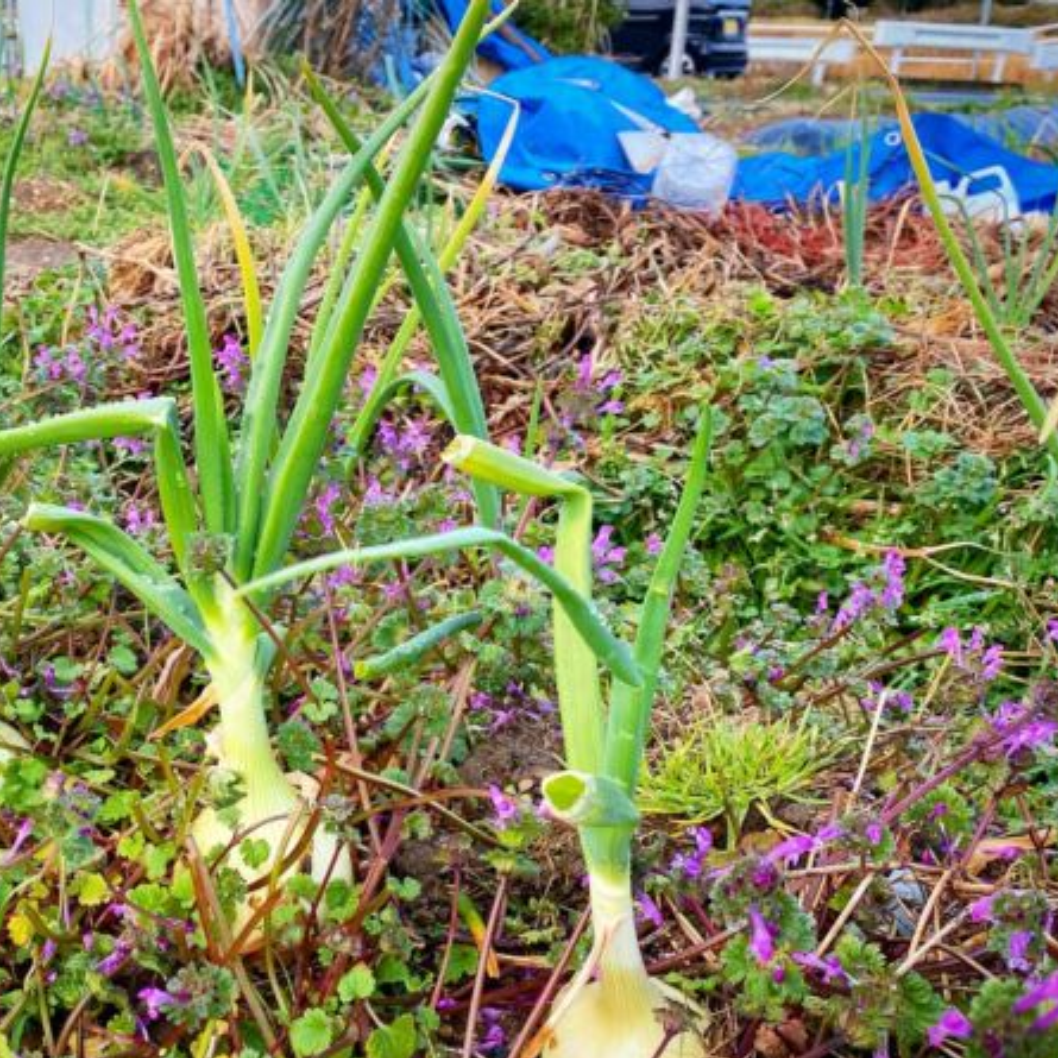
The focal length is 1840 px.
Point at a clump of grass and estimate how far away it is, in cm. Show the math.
Location: (733, 771)
Endpoints: (643, 795), (819, 750)
Span in the image = √((819 - 643)² + (795 - 750)²) = 182 px
Real span ≈ 10.8 cm
Depth = focal length · real span / span in the image = 1840 · 10.8 / 182 = 109.2 cm
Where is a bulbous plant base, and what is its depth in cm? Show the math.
Location: (279, 845)
Endpoints: (236, 949), (312, 778)
Span in the image = √((312 - 236)² + (949 - 778)²) = 187 px
Real span ≈ 10.0 cm
Depth = focal length · real span / span in the image = 1840 · 10.0 / 187 = 98.4 cm
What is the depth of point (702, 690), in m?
1.183
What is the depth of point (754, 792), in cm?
107.2
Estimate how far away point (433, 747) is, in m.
1.054
